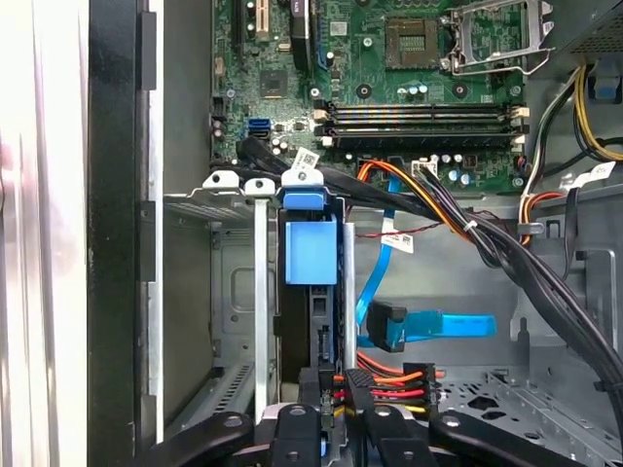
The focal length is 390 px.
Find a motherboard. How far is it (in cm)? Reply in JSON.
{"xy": [347, 80], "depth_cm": 30.2}
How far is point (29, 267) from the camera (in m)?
0.324
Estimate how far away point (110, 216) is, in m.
0.145
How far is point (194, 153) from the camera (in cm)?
24.9
